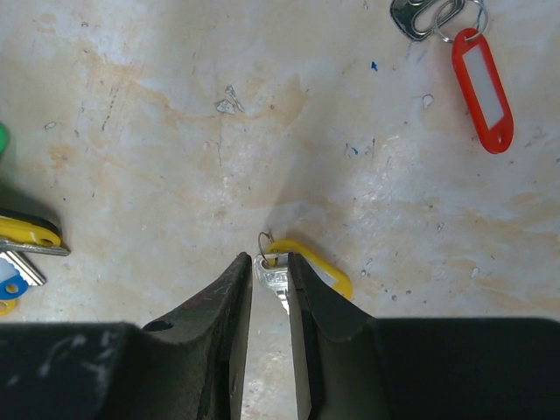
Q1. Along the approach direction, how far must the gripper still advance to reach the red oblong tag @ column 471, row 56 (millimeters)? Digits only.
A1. 43

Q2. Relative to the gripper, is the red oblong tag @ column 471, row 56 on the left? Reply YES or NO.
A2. NO

